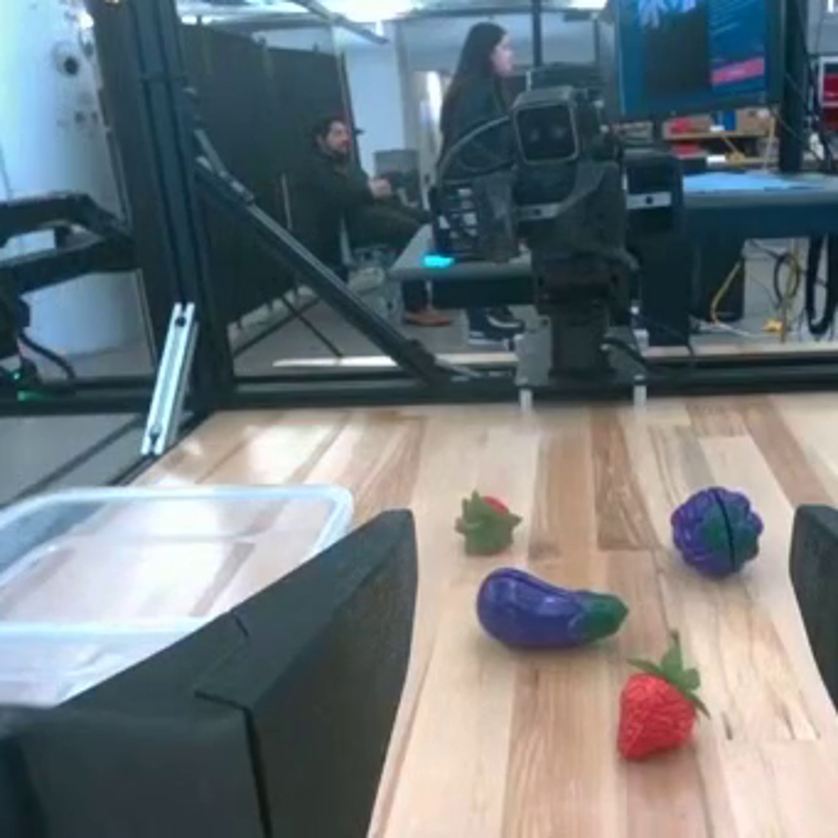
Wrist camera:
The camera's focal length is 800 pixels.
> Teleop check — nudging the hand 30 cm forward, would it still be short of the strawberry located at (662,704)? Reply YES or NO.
NO
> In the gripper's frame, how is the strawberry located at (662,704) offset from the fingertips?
Move 1.6 in to the right, 6.8 in down and 6.4 in forward.
